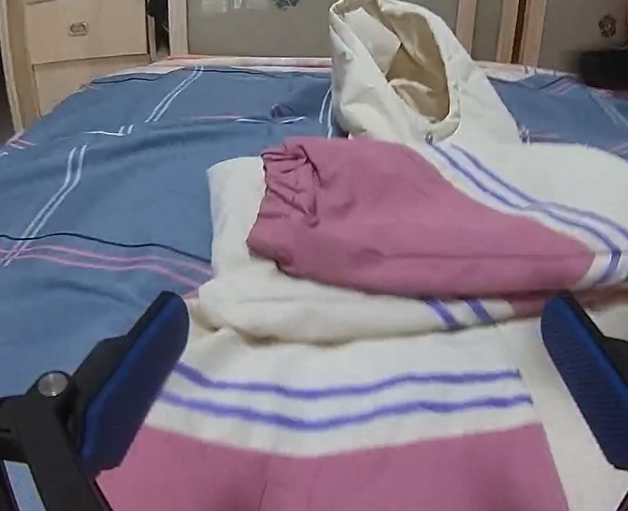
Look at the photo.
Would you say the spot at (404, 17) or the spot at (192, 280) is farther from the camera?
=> spot at (404, 17)
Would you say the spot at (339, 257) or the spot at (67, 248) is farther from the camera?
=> spot at (67, 248)
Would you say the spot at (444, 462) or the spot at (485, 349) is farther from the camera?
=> spot at (485, 349)
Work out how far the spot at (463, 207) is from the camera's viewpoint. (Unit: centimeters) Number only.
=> 32.2
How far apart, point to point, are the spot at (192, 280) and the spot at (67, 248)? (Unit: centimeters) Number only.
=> 12.7
